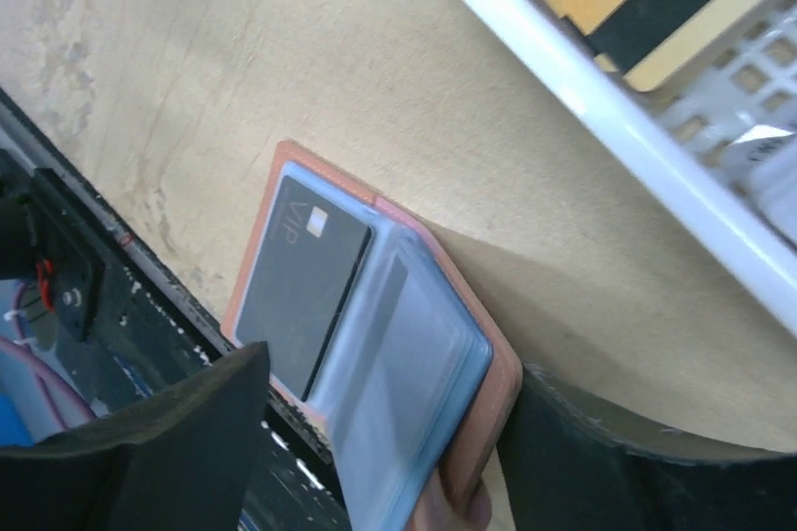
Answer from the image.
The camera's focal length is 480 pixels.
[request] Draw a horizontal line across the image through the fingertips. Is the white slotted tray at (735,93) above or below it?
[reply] above
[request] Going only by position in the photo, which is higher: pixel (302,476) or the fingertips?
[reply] the fingertips
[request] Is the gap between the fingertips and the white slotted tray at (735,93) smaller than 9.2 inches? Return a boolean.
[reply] true
